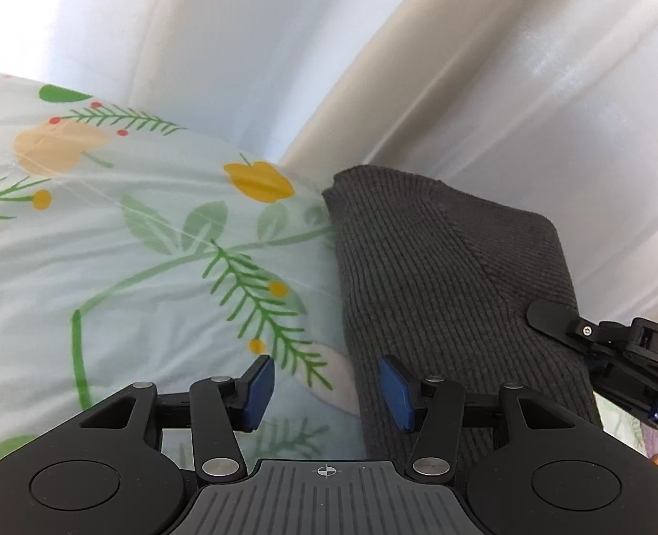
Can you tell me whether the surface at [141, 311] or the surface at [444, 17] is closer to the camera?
the surface at [141, 311]
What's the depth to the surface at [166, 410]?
8.5 cm
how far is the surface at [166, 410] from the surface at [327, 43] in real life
27.4 cm
